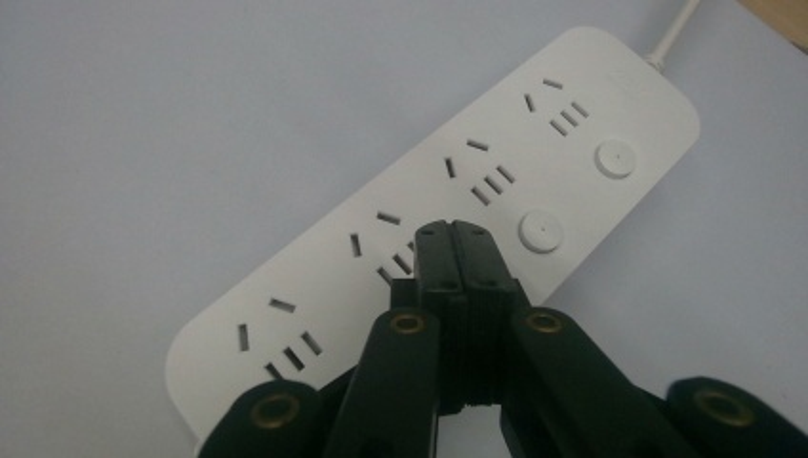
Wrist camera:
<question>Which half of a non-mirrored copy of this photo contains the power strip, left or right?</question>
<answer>Right</answer>
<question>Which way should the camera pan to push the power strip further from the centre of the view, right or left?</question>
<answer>Left</answer>
